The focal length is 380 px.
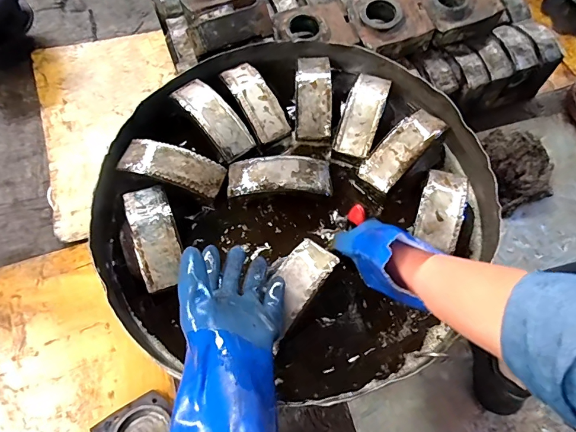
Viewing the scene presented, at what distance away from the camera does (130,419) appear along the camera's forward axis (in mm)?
811

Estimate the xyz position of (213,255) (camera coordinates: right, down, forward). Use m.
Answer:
(-0.094, 0.049, 0.480)

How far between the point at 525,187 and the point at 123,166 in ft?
3.044

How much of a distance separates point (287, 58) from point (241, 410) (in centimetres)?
59.2

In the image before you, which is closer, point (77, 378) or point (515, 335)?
point (515, 335)

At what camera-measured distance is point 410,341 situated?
52.7 centimetres

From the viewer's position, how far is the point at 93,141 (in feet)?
3.713

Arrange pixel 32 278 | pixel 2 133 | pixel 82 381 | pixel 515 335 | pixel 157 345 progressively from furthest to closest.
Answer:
pixel 2 133 → pixel 32 278 → pixel 82 381 → pixel 157 345 → pixel 515 335

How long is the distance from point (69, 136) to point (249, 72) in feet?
2.476

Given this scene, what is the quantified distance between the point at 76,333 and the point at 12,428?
231 millimetres

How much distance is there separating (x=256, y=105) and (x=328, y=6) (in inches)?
19.88

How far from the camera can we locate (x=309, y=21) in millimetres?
965

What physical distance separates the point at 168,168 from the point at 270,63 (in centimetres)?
28.1

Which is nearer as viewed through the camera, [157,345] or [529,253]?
[157,345]

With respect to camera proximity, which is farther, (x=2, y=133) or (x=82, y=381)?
(x=2, y=133)

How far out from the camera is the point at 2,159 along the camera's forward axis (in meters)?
1.122

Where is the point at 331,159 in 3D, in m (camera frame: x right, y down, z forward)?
(0.074, -0.096, 0.644)

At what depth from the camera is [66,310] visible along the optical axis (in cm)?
94.5

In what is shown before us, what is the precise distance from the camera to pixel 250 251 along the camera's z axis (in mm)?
587

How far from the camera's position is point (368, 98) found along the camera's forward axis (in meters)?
0.626

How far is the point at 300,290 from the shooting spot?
0.496 m

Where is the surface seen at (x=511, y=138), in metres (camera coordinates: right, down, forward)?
(0.579, -0.199, 0.985)

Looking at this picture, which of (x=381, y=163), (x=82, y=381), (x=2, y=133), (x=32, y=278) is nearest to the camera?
(x=381, y=163)
